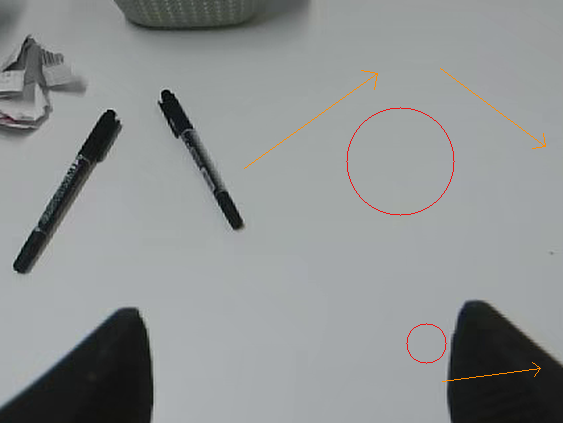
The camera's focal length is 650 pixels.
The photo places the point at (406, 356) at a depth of 35cm.
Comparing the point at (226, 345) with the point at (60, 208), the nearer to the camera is the point at (226, 345).
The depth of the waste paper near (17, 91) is 47cm.
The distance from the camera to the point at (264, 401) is 34cm.
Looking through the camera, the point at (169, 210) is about 43cm away.
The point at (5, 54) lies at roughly 53cm from the camera.
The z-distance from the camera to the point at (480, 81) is 49cm.
